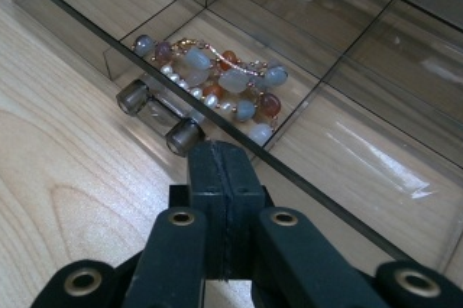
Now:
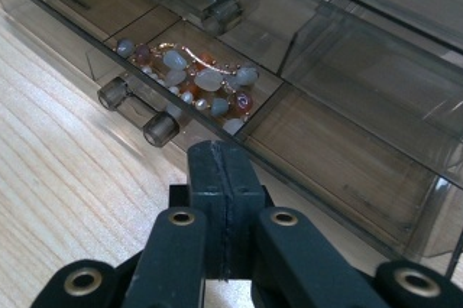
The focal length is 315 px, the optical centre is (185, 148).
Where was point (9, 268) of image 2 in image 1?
[139, 150]
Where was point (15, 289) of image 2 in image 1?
[146, 167]
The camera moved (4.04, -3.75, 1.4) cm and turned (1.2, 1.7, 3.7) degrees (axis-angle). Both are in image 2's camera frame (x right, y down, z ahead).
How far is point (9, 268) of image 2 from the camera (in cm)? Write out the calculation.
In image 1: (139, 150)
Lens distortion: small
Corrected for the turn = (139, 150) rotated by (-1.2, -1.7, -3.7) degrees = (130, 160)
Shift in x = 130 − 9 = 121 px
Pixels from centre = 130 − 185 = -55 px
Depth = (focal length × move right − pixels from centre × move ahead) ÷ shift = (315 × 4.04 − (-55) × 1.4) ÷ 121 = (1272.6 − (-77)) ÷ 121 = 1349.6 ÷ 121 = 11.2 cm
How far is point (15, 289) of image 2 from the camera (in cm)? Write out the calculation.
In image 1: (146, 167)
Lens distortion: small
Corrected for the turn = (146, 167) rotated by (-1.2, -1.7, -3.7) degrees = (138, 177)
Shift in x = 138 − 15 = 123 px
Pixels from centre = 138 − 185 = -47 px
Depth = (focal length × move right − pixels from centre × move ahead) ÷ shift = (315 × 4.04 − (-47) × 1.4) ÷ 123 = (1272.6 − (-65.8)) ÷ 123 = 1338.4 ÷ 123 = 10.9 cm
